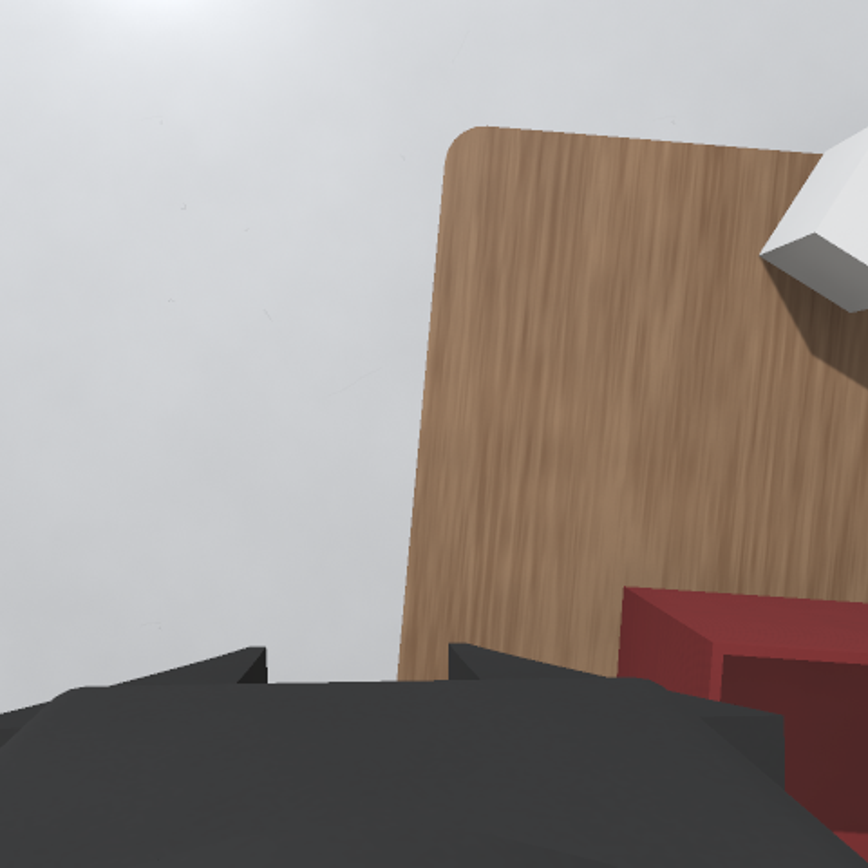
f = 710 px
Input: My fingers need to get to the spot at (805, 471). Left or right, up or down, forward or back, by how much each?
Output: 0.185 m right, 0.034 m up, 0.143 m forward
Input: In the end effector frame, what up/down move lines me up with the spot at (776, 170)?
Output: 0.157 m up
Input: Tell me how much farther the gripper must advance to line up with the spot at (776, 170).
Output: 0.144 m
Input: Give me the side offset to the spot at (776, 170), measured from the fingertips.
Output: 0.172 m right
